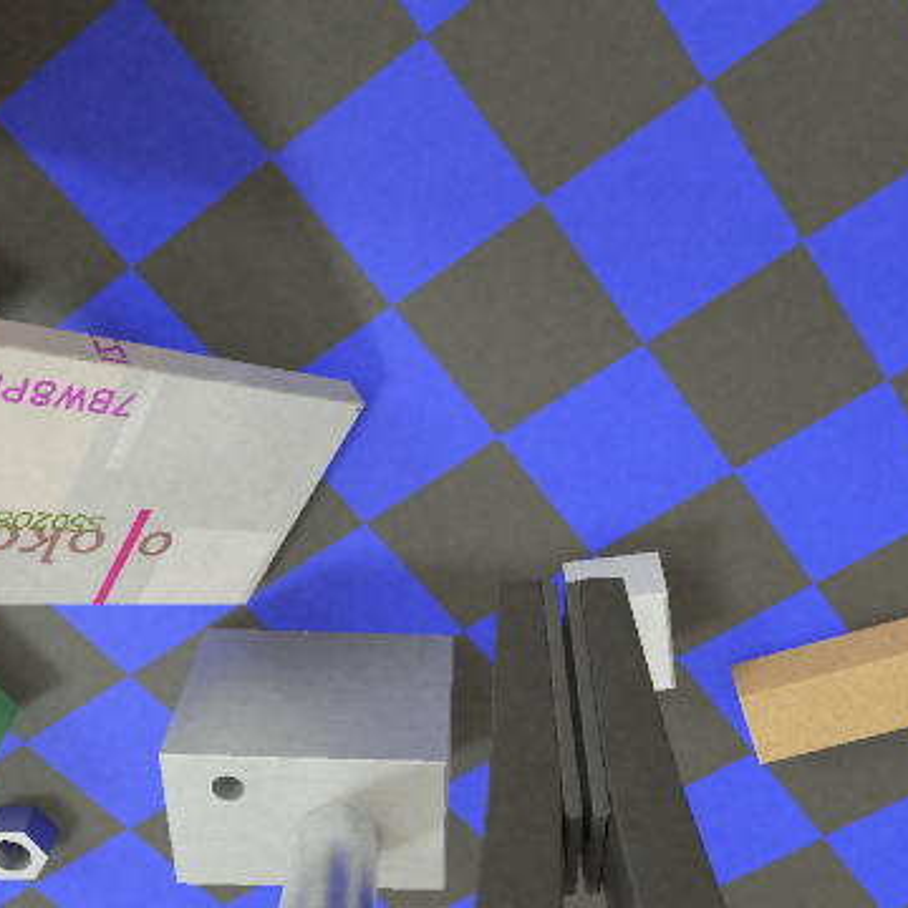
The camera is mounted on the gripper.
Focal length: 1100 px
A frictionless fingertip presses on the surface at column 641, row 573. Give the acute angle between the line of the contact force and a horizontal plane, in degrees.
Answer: About 0 degrees.
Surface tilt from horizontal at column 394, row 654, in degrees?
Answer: About 90 degrees.
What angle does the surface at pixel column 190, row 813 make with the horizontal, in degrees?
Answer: About 0 degrees.
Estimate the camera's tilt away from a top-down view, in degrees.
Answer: About 28 degrees.
